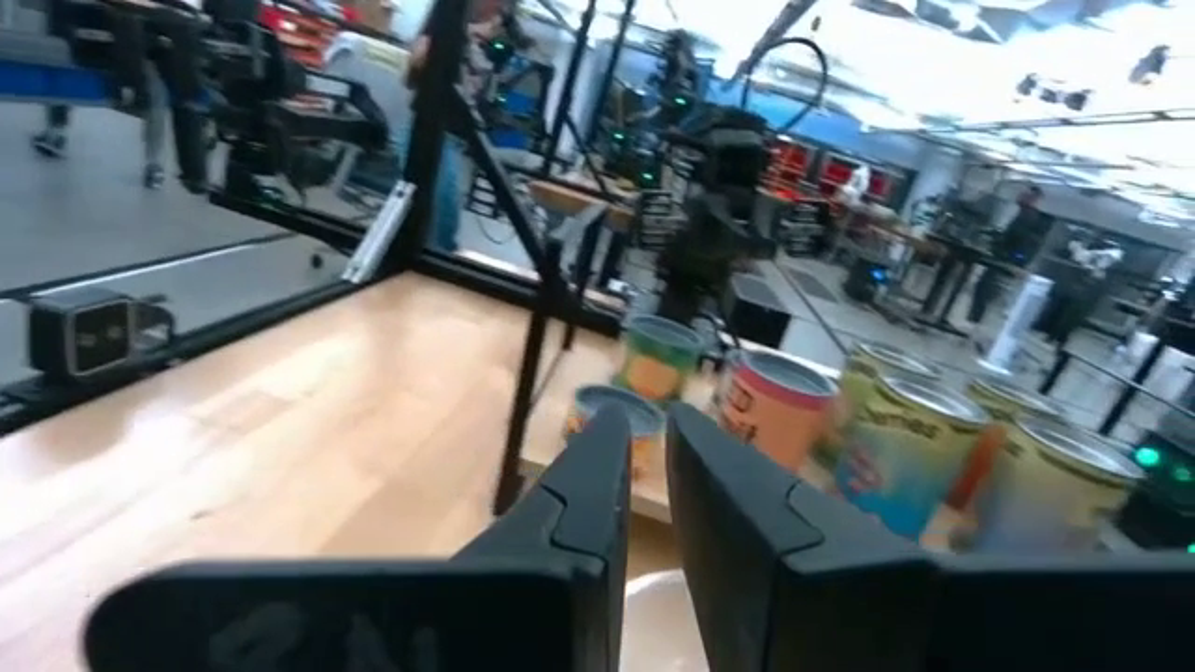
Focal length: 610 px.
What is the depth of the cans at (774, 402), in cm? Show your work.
Real size ≈ 7.0 cm
Opposite edges: (725, 375), (823, 430)
Size in pixels = √((823 - 725)² + (430 - 375)²) = 112 px
Depth = focal length · real size / size in pixels = 610 · 7.0 / 112 = 38.1 cm
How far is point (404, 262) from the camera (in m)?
0.795
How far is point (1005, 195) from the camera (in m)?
4.184
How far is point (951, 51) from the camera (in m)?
4.070
